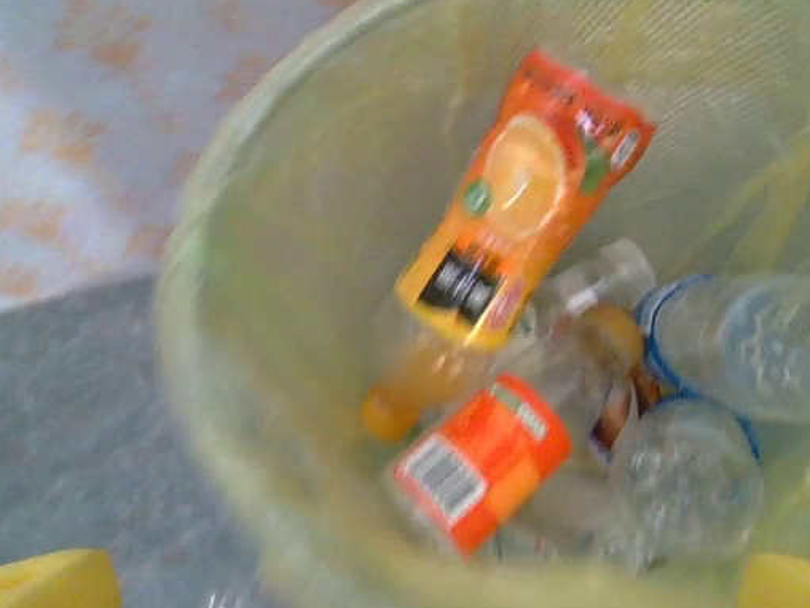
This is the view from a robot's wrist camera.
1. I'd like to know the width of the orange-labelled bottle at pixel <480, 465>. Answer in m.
0.054 m
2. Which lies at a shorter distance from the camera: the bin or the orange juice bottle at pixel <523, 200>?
The bin
